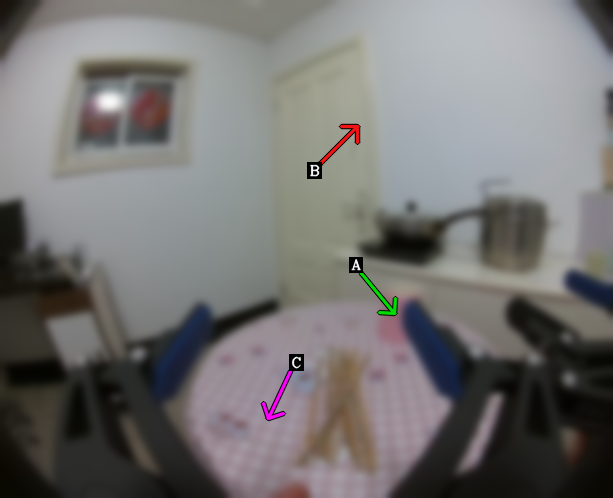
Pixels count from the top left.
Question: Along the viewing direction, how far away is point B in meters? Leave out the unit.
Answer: 1.258

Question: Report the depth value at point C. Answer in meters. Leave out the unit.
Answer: 0.252

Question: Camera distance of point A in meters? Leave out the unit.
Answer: 0.411

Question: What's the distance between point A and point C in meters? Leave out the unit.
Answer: 0.287

